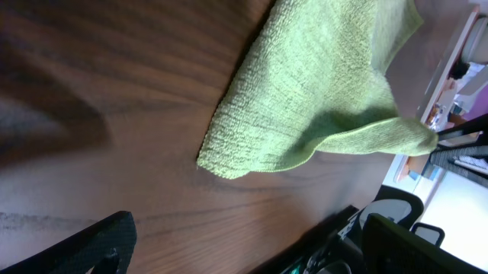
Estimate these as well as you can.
does the gripper's pointing line pass within 4.3 cm of the green terry cloth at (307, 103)
(yes/no)
Answer:
no
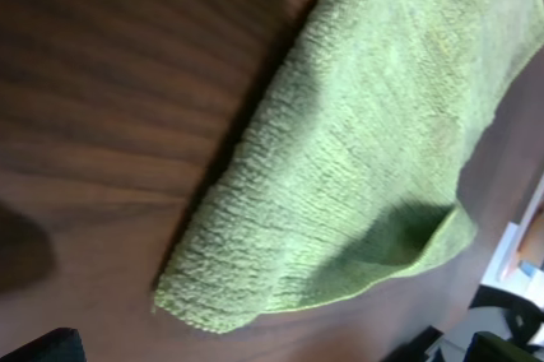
does the gripper's pointing line pass within 4.7 cm of the green terry cloth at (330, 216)
(yes/no)
Answer:
yes
